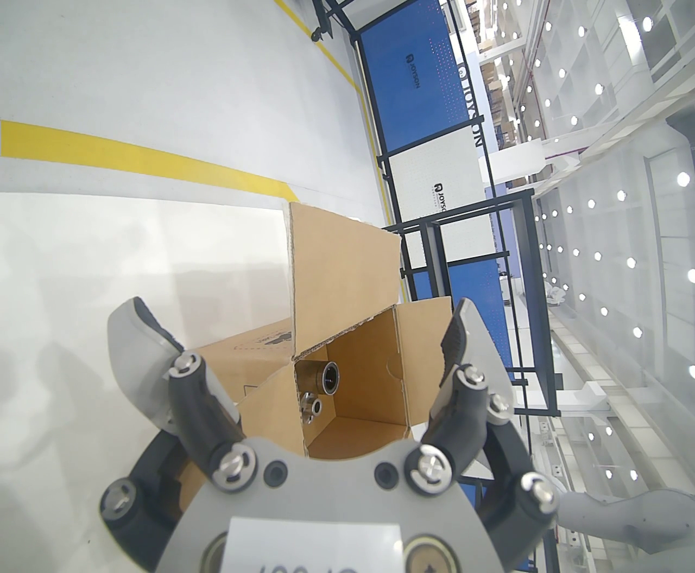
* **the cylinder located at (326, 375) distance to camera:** 40 cm
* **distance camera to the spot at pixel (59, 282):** 21 cm
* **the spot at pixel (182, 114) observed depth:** 101 cm
